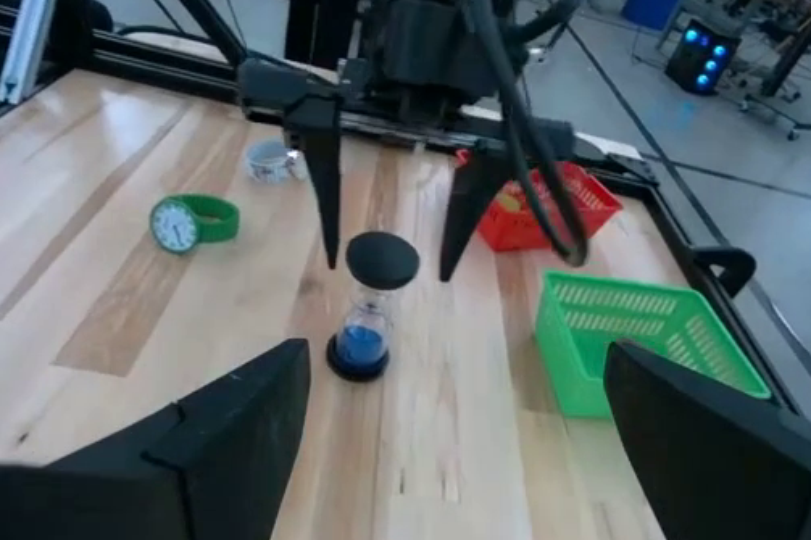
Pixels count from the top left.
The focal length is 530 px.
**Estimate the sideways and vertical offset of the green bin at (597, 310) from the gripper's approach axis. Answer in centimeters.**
right by 15.0cm and down by 13.3cm

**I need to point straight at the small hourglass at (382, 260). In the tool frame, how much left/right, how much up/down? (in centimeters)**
left by 2.8cm and down by 4.9cm

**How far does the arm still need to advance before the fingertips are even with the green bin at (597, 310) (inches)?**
12.5in

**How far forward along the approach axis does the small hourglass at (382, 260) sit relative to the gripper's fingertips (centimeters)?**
20.6cm

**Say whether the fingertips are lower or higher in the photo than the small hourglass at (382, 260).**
lower

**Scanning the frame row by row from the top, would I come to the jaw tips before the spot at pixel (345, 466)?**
yes

